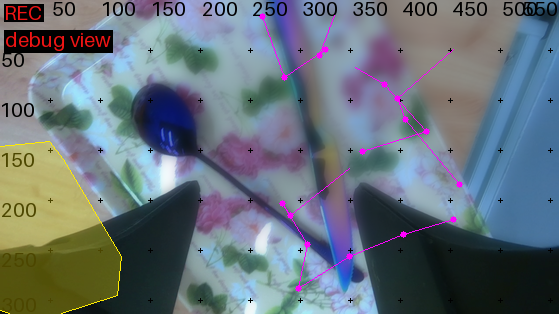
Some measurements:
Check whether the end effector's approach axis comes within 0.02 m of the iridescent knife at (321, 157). No
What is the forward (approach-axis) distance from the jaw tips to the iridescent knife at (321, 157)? 0.035 m
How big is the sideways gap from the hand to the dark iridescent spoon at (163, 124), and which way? 0.069 m left
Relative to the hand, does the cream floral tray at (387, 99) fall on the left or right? Right
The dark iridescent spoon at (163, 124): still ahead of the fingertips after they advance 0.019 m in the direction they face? Yes
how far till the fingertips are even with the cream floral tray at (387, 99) 0.067 m
